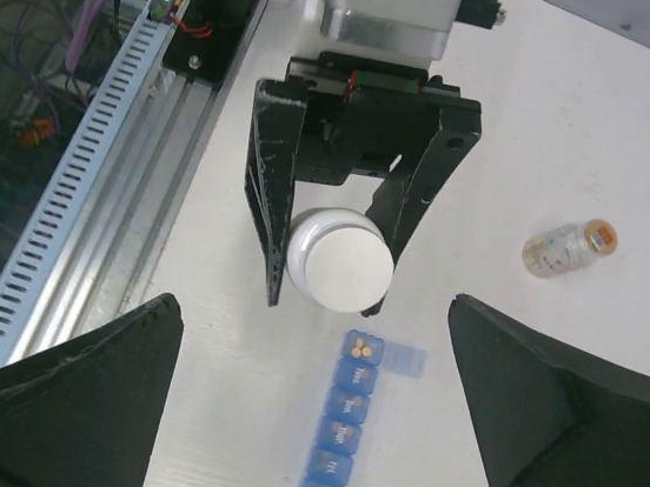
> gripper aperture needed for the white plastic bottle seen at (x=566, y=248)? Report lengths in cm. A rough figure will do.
5
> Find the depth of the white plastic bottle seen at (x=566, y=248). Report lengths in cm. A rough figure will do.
48
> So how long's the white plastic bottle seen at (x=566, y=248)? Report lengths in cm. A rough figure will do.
10
